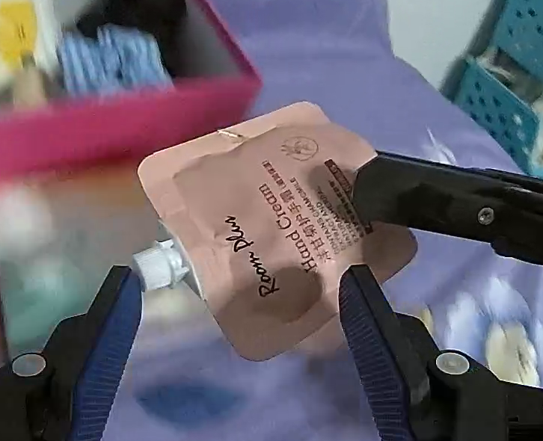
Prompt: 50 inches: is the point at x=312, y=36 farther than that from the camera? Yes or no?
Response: no

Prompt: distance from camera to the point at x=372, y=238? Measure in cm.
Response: 14.2 centimeters

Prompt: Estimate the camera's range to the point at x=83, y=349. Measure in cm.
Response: 8.3 centimeters

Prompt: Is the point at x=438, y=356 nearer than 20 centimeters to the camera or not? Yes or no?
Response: yes

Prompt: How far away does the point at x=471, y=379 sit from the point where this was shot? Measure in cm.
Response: 7.6 centimeters

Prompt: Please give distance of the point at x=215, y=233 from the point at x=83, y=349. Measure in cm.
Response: 5.8 centimeters

